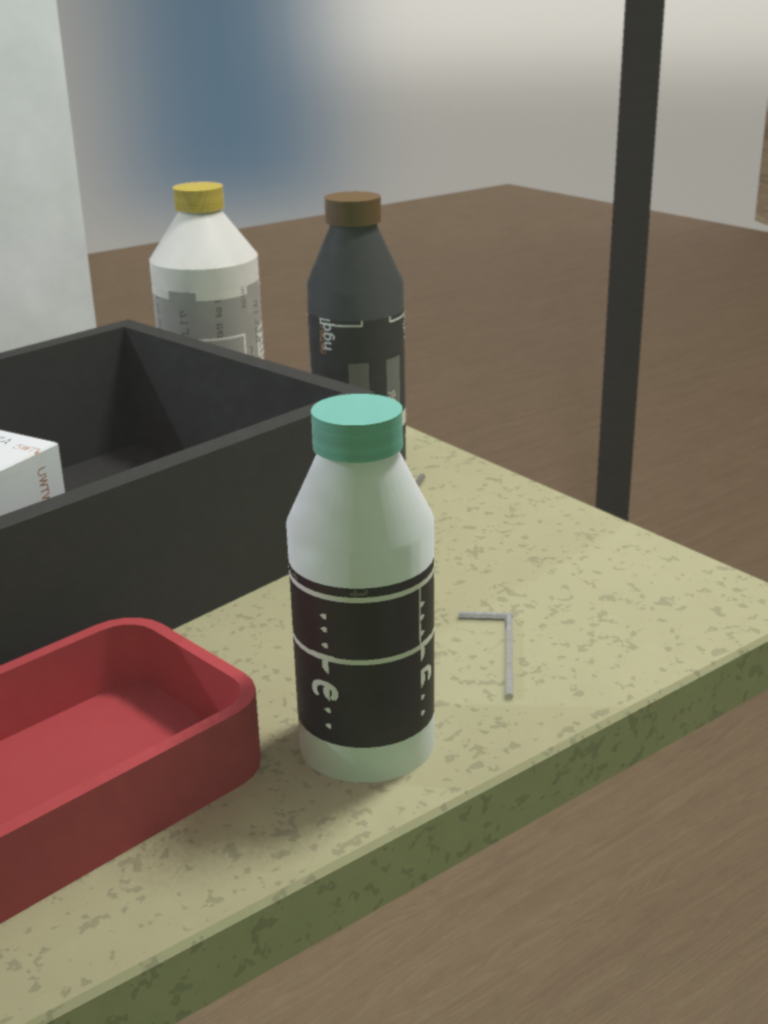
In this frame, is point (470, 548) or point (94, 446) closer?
point (470, 548)

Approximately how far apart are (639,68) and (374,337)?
1.506m

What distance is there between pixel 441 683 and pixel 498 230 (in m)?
5.317

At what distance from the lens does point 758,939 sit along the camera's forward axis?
1.595 metres

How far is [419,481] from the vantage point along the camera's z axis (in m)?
0.668

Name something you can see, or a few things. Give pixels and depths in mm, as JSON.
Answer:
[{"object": "bottle", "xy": [362, 597], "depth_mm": 401}]

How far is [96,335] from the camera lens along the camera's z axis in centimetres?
68.7

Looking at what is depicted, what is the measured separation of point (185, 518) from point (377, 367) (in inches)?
7.14

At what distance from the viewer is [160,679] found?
0.482 meters

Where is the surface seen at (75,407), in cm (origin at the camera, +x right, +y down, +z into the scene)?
(-17.5, -5.9, 69.0)

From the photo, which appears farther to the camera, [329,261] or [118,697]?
[329,261]

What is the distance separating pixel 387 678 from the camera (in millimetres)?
416

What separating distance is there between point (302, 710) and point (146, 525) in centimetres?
11.8

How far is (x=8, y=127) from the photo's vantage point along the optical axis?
3.340 ft

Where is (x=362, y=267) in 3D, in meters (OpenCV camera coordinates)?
(-0.011, -0.129, 0.641)

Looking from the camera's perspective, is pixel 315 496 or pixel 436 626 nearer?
pixel 315 496

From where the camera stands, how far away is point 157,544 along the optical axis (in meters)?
0.513

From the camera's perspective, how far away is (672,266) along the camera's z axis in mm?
4915
